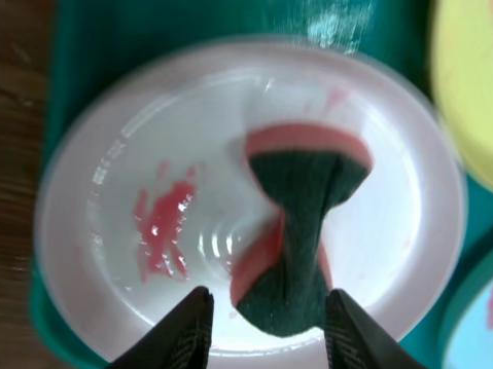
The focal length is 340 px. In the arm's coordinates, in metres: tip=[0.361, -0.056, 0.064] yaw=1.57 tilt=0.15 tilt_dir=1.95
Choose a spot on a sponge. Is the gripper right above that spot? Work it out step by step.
Sponge: pixel (293, 236)
Going straight down, the gripper lands at: (248, 201)
Offset right in the picture ~ 0.016 m
Offset up in the picture ~ -0.002 m
Picture right, in the arm's axes = (cos(yaw), sin(yaw)) = (cos(1.57), sin(1.57)) = (0.001, 1.000)
Picture up, in the arm's axes = (-sin(yaw), cos(yaw)) = (-1.000, 0.001)
Move = offset right * picture right + offset up * picture up = 0.016 * (0.001, 1.000) + (-0.002) * (-1.000, 0.001) = (0.002, 0.016) m
Target = tip + move = (0.361, -0.056) + (0.002, 0.016) = (0.363, -0.040) m
Distance to move = sqrt(0.002**2 + 0.016**2) = 0.016 m
Lined up (within 0.02 m)? 0.016 < 0.02, so yes
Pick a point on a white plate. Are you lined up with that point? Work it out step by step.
White plate: pixel (145, 134)
Going straight down, the gripper lands at: (248, 201)
Offset right in the picture ~ -0.042 m
Offset up in the picture ~ 0.034 m
Picture right, in the arm's axes = (cos(yaw), sin(yaw)) = (cos(1.57), sin(1.57)) = (0.001, 1.000)
Picture up, in the arm's axes = (-sin(yaw), cos(yaw)) = (-1.000, 0.001)
Move = offset right * picture right + offset up * picture up = -0.042 * (0.001, 1.000) + 0.034 * (-1.000, 0.001) = (-0.034, -0.042) m
Target = tip + move = (0.361, -0.056) + (-0.034, -0.042) = (0.327, -0.098) m
Distance to move = sqrt((-0.034)**2 + (-0.042)**2) = 0.054 m
Lined up (within 0.02 m)? 0.054 >= 0.02, so no
